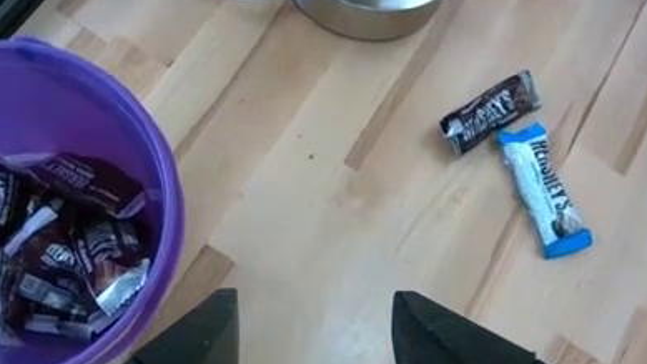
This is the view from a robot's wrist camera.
Judging by the camera image, is 'the gripper is not to the left of the dark brown candy near (509, 98)' false or true?
1) false 2) true
1) false
Would turning the camera to the left make the dark brown candy near (509, 98) drift toward the edge of the frame?
1) yes 2) no
1) yes
Of the two sideways gaps around the purple basket near (15, 97), is the gap to the left border the smaller one?
1) no 2) yes
2) yes
